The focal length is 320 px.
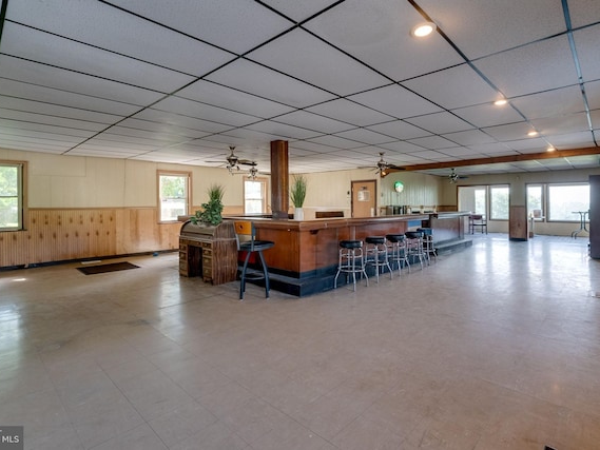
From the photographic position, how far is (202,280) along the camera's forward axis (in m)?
5.76

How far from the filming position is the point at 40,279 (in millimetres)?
5863

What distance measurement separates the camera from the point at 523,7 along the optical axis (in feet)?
7.06

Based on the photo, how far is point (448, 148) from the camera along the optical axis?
24.8 ft

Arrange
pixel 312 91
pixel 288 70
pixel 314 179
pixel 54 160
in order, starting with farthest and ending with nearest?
pixel 314 179, pixel 54 160, pixel 312 91, pixel 288 70

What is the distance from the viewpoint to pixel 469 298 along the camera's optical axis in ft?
15.4

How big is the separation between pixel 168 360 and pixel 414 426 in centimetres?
201

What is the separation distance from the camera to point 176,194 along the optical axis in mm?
9548

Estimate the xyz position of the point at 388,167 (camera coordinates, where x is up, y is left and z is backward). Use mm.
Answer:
(1335, -2027, -7453)

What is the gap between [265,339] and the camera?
3.21 metres

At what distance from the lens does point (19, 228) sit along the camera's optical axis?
690cm

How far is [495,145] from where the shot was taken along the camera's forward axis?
7409mm

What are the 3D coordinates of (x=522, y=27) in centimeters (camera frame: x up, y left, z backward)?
(144, -162, -240)

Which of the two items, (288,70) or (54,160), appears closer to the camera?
(288,70)

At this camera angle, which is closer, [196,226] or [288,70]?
[288,70]

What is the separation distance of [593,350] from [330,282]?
3.14 metres

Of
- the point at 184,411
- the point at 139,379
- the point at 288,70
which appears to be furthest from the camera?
the point at 288,70

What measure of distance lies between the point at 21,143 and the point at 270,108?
18.2 feet

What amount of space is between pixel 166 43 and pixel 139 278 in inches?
184

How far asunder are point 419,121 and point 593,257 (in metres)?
6.53

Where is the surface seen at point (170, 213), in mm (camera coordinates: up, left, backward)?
(347, 3895, -9440)

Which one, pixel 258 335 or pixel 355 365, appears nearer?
pixel 355 365

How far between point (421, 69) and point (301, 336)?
9.49ft
